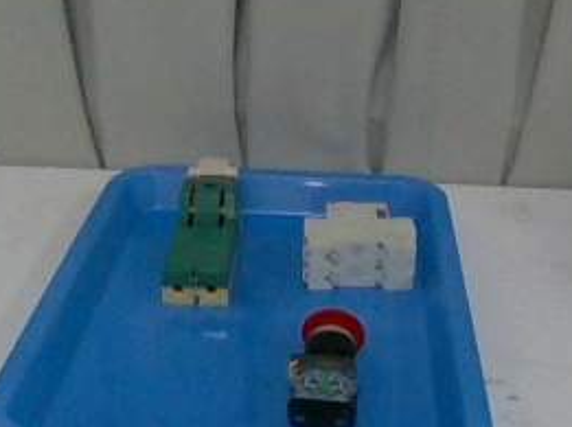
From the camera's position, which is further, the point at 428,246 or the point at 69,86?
the point at 69,86

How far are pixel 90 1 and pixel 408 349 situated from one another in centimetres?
36.6

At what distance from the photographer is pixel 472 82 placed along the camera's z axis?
691 mm

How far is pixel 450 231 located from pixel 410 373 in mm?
139

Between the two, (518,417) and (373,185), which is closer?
(518,417)

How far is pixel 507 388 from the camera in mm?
512

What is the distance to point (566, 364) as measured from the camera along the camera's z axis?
534mm

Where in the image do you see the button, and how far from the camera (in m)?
(327, 373), 0.471 m

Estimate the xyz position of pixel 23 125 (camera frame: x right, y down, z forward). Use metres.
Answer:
(-0.220, -0.073, 0.748)

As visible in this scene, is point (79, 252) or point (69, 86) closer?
point (79, 252)

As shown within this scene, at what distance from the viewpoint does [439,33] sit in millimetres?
666

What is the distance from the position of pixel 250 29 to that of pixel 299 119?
8.3cm

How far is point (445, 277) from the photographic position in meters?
0.570

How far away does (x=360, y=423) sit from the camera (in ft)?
1.579

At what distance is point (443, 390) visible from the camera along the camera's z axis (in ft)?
1.603

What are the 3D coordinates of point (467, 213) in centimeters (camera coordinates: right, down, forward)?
(15.0, 0.1, 71.5)

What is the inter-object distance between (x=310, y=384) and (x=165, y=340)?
4.90 inches

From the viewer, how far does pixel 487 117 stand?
2.331ft

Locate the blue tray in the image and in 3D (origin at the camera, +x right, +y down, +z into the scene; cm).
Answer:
(126,362), at (-9.6, 9.1, 53.0)
